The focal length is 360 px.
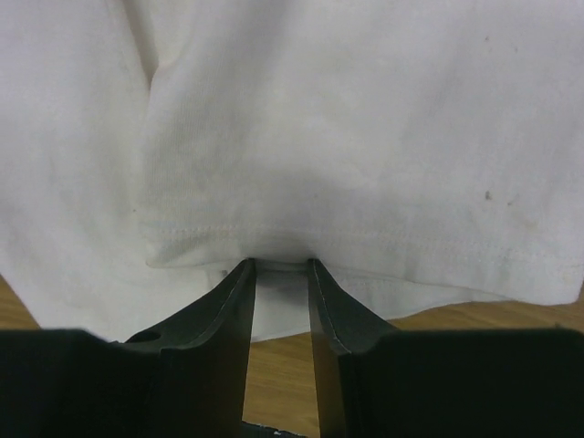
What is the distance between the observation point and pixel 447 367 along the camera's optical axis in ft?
0.10

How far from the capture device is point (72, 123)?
141 millimetres

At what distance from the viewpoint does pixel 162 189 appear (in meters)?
0.14

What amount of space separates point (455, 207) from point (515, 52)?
0.06 m

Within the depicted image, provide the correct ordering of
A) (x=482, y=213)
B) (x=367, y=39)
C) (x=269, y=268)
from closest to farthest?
(x=367, y=39) < (x=482, y=213) < (x=269, y=268)

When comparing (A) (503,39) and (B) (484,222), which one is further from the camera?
(B) (484,222)

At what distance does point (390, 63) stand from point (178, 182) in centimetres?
8.8

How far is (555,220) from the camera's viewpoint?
0.14 meters

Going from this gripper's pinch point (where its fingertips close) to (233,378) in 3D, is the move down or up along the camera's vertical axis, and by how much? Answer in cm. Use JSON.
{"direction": "down", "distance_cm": 2.4}

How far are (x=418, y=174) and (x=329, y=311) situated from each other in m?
0.07

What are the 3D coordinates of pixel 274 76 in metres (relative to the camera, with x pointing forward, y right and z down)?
(0.123, -0.007, -0.050)

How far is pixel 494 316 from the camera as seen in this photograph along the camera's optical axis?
6.24 inches

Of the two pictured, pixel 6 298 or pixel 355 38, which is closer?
pixel 355 38

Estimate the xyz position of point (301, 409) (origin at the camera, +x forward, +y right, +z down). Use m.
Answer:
(0.201, 0.004, 0.107)

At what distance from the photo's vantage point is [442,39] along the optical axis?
11.3cm

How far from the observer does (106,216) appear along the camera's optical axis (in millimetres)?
158

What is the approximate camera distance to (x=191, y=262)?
0.16m

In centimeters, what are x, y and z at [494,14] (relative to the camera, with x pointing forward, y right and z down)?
(11.0, 6.2, -6.4)

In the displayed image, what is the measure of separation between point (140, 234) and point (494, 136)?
0.475 feet

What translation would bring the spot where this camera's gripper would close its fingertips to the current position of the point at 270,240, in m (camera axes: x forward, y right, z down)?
(-0.001, -0.004, -0.012)

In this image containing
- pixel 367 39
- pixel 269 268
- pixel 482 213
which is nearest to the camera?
pixel 367 39

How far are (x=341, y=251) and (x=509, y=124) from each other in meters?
0.08

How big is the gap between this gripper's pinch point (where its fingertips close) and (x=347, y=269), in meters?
0.03

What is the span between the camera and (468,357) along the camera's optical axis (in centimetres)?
3.2

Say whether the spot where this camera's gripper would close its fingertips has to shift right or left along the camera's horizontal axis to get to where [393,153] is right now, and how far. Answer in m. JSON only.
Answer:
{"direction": "right", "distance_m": 0.042}

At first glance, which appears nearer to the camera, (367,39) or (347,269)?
(367,39)

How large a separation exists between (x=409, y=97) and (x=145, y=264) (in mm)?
129
